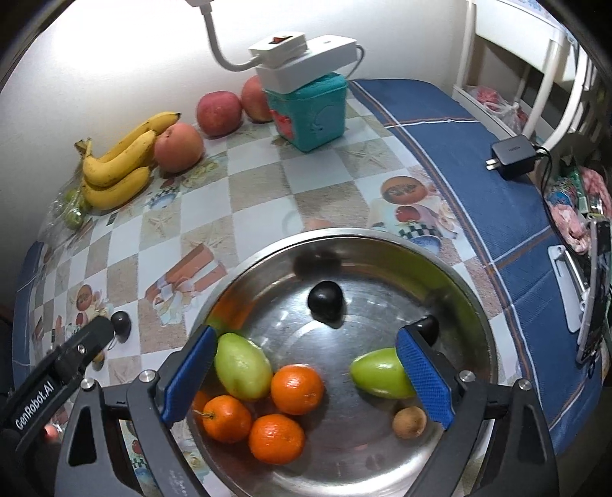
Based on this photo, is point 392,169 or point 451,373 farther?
point 392,169

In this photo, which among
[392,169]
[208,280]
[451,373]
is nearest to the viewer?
[451,373]

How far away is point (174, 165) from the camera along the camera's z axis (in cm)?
26.3

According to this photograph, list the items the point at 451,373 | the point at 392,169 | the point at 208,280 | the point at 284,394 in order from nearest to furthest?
1. the point at 451,373
2. the point at 284,394
3. the point at 208,280
4. the point at 392,169

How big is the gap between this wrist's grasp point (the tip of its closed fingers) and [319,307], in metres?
0.043

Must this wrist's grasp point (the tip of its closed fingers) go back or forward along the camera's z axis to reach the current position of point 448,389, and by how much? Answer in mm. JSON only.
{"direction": "back", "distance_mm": 67}

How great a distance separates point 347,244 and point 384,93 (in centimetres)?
33.7

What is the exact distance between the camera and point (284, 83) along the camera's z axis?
174 millimetres

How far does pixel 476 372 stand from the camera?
0.128 meters

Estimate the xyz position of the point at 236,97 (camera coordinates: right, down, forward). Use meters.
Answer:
(-0.103, -0.251, 0.280)

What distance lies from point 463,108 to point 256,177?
40.9 cm

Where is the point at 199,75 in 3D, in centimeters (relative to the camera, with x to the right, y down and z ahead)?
(-17.9, -31.8, 27.2)

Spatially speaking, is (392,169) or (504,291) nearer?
(504,291)

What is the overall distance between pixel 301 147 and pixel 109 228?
1.012 ft

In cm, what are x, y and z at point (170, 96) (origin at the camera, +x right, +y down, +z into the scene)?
(-23.5, -29.3, 28.3)

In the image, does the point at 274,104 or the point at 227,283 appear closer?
the point at 227,283

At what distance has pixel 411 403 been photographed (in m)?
0.145

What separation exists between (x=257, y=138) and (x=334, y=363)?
11.53 inches

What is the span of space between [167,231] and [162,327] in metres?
0.113

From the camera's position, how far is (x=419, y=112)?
0.286 metres

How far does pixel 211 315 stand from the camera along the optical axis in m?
0.165

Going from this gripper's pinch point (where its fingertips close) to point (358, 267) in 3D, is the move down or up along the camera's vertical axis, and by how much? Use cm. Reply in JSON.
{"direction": "up", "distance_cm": 3.3}

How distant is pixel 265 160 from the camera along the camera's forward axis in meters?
0.266

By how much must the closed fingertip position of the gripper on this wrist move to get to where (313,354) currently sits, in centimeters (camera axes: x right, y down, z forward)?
(0.5, 3.5, 4.5)

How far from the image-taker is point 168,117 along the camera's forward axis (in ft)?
0.863

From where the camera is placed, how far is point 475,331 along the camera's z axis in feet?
0.448

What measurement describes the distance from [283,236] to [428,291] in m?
0.137
